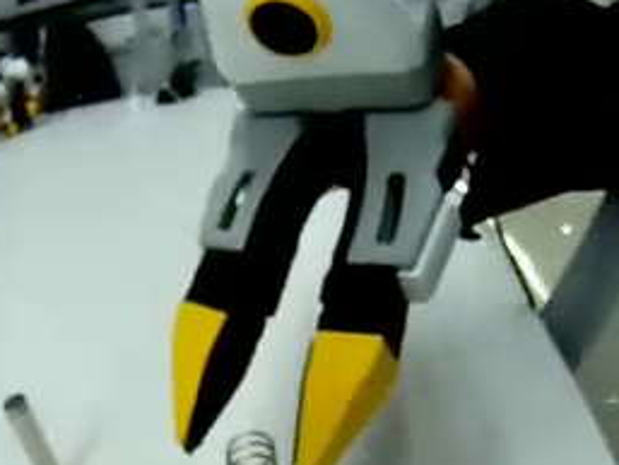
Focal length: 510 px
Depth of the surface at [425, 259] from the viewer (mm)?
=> 149 millimeters.
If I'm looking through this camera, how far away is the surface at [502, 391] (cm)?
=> 25.7 centimeters.
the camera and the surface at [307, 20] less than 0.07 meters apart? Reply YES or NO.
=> NO.
